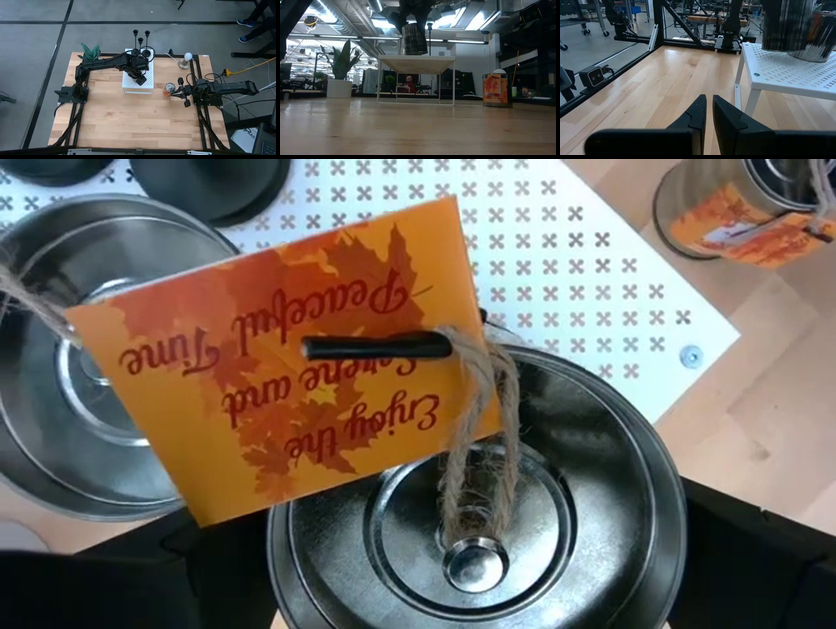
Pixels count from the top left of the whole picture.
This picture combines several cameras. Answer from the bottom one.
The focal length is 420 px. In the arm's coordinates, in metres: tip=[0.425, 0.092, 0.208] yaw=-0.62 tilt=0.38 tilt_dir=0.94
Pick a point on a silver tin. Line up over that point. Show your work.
Silver tin: pixel (477, 500)
Going straight down, the gripper lands at: (460, 471)
Gap right in the image: about 0.000 m
Gap up in the image: about -0.001 m
Image right, in the arm's axes = (cos(yaw), sin(yaw)) = (cos(-0.62), sin(-0.62)) = (0.814, -0.581)
Image up, in the arm's axes = (-sin(yaw), cos(yaw)) = (0.581, 0.814)
Move = gap right * image right + gap up * image up = 0.000 * (0.814, -0.581) + (-0.001) * (0.581, 0.814) = (-0.001, -0.001) m
Goal = tip + move = (0.425, 0.092) + (-0.001, -0.001) = (0.424, 0.091) m
Distance to move = sqrt((-0.001)^2 + (-0.001)^2) = 0.001 m
Already lined up (within 0.02 m)? 0.001 < 0.02, so yes
